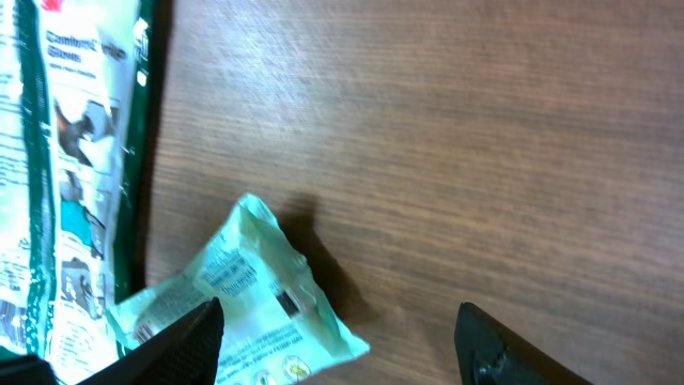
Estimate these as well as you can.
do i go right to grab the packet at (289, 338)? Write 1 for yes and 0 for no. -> 0
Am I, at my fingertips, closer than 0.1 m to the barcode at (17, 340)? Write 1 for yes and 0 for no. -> 0
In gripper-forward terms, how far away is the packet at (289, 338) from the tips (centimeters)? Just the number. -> 3.0
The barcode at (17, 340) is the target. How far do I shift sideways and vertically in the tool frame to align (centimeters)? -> left 21.6, down 11.6
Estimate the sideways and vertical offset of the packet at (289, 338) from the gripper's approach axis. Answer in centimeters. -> left 2.0, down 4.1
